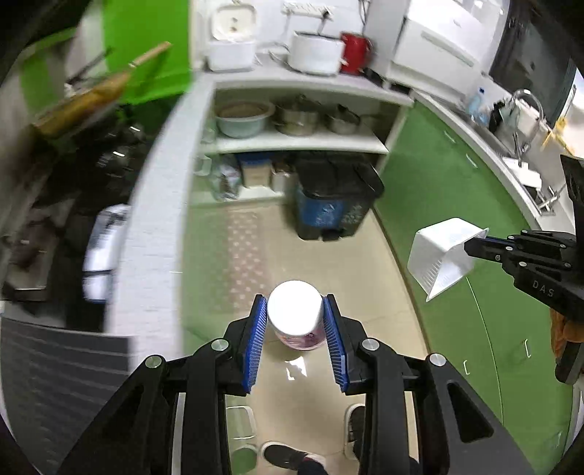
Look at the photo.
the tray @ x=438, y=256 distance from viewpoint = 13.9 cm
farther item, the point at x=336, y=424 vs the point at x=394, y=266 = The point at x=394, y=266
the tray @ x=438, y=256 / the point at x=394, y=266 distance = 118.4 cm
